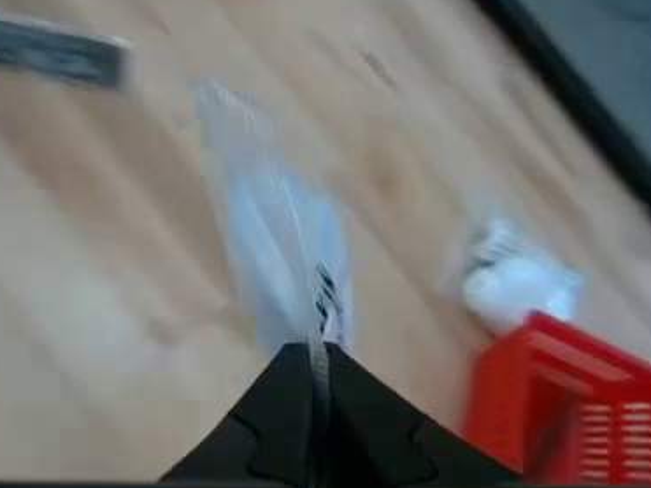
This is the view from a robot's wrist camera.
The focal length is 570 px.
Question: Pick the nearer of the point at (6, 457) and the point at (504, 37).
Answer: the point at (6, 457)

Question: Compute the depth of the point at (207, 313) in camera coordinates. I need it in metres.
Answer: 0.302 m

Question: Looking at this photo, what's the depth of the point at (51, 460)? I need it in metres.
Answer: 0.241 m

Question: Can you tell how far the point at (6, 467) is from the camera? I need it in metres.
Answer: 0.231 m

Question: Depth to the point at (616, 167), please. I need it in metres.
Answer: 0.521 m

